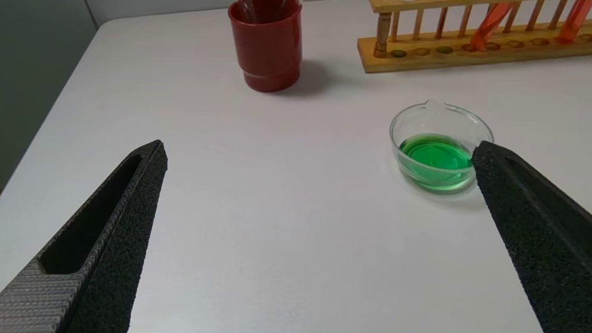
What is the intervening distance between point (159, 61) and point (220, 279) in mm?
349

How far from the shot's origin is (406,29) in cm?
55.0

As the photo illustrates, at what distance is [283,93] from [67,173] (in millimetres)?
251

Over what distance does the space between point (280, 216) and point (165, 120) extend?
19.5cm

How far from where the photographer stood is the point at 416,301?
0.960 ft

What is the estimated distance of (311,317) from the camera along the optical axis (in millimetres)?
289

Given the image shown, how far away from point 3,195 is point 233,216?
0.789 ft

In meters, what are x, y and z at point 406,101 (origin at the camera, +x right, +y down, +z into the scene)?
(0.125, -0.074, 0.449)

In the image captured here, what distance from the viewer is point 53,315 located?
0.07m

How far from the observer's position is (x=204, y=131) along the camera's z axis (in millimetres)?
435

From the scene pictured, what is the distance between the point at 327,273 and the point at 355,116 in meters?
0.19

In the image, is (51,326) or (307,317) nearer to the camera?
(51,326)

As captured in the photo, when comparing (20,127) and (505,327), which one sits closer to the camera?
(505,327)

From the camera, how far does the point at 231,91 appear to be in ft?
1.58

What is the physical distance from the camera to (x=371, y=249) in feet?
1.06

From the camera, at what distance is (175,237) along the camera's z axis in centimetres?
34.3

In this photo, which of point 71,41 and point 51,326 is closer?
point 51,326

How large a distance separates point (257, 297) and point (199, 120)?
226 millimetres

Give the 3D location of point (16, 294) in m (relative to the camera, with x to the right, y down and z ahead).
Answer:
(-0.051, 0.023, 0.070)

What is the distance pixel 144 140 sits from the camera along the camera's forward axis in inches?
16.98

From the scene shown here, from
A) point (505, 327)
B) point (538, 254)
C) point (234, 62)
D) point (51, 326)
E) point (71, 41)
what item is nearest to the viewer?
point (51, 326)

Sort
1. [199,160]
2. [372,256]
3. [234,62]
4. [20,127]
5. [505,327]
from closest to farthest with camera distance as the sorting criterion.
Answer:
[505,327] < [372,256] < [199,160] < [234,62] < [20,127]

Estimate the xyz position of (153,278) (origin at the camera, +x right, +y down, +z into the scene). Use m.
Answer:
(-0.116, 0.090, 0.318)
